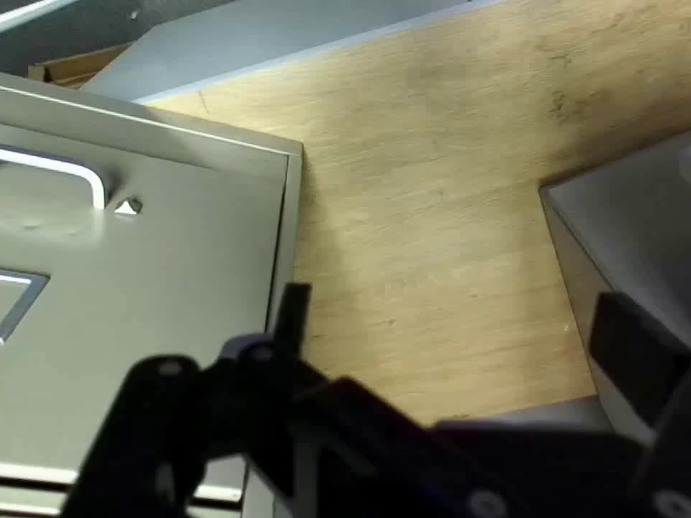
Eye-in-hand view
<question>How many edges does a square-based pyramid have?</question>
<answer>Eight edges</answer>
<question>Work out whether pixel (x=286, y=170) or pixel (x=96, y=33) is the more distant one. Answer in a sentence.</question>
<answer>Pixel (x=96, y=33) is further away.</answer>
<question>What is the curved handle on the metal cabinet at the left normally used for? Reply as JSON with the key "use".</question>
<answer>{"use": "pulling the drawer or door open"}</answer>
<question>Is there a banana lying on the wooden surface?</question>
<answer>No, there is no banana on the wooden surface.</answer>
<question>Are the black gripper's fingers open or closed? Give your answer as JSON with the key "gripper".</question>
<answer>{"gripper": "open"}</answer>
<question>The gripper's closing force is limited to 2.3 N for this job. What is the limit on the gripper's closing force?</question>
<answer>2.3 N</answer>
